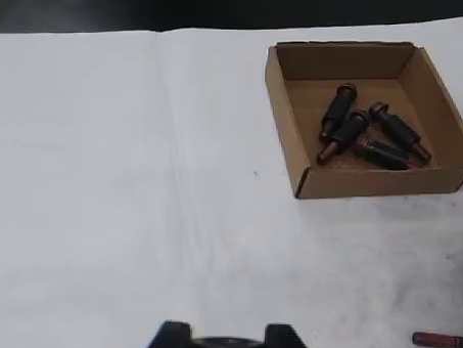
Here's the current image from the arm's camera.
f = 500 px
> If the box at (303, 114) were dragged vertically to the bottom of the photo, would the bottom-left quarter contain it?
No
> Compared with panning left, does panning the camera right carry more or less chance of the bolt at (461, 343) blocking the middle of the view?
More
